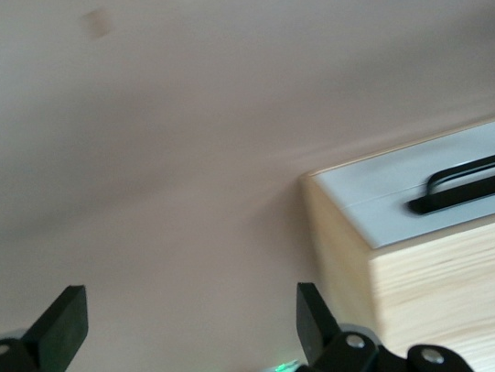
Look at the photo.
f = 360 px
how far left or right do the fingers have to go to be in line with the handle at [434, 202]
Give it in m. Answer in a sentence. The horizontal offset in the image from the tool tip to the handle at [434, 202] is 0.238m right.
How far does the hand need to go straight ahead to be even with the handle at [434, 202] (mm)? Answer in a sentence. Measured along the approach axis, the fingertips are short of the handle at [434, 202] by 205mm.
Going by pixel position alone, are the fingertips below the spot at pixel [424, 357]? No.
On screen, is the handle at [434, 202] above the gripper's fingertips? Yes.
